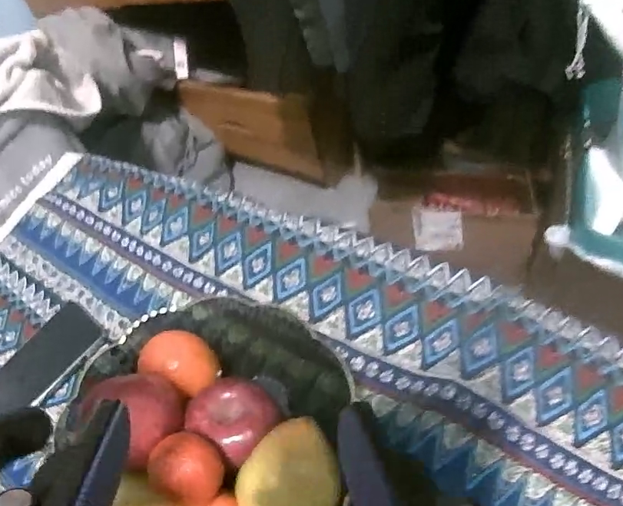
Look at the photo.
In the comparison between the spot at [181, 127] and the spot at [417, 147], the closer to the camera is the spot at [417, 147].
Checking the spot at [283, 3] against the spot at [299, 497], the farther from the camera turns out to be the spot at [283, 3].
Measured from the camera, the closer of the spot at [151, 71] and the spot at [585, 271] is the spot at [585, 271].
